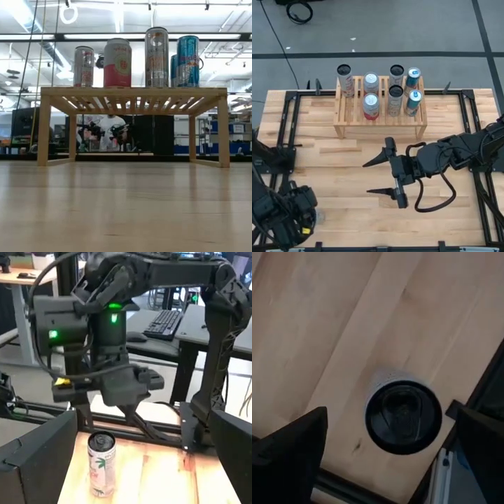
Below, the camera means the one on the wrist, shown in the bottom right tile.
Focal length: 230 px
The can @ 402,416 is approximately 2.2 inches in width.
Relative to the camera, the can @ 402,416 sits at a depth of 6.6 inches.
